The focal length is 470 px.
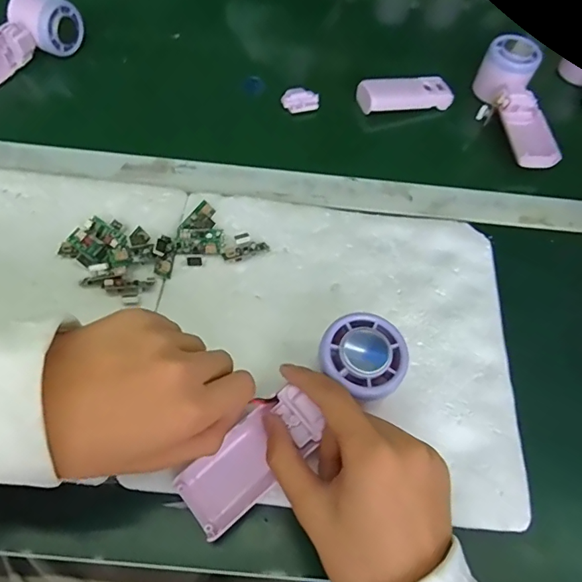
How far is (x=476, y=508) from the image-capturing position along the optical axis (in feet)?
1.00

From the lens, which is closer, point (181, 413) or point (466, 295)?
point (181, 413)

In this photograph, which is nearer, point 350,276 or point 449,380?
point 449,380

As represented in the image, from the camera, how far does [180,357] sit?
0.796 ft

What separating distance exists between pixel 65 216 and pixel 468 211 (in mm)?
361

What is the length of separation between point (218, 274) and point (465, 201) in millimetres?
250

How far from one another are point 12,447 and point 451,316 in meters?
0.31

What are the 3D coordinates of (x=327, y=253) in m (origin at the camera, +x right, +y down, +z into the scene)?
(0.031, -0.032, 0.396)

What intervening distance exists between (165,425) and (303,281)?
186mm

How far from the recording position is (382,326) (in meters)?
0.30

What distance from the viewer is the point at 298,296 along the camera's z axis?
0.37 meters

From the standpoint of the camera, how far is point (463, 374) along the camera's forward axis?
1.139 feet

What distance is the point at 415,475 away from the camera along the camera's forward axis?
0.24 metres

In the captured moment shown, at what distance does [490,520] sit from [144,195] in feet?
1.19

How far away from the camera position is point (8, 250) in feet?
1.23

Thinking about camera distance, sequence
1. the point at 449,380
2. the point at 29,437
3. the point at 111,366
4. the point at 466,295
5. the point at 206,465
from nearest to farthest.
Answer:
the point at 29,437
the point at 111,366
the point at 206,465
the point at 449,380
the point at 466,295

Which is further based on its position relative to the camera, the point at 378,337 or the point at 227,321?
the point at 227,321

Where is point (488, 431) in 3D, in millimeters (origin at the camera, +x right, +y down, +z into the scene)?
(139, 99, 327)

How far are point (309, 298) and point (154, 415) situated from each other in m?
0.18

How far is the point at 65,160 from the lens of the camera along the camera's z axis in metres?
0.45

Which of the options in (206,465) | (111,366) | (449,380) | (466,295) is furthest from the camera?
(466,295)

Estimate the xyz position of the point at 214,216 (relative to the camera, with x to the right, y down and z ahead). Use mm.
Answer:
(-66, -65, 404)

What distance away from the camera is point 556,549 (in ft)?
1.12
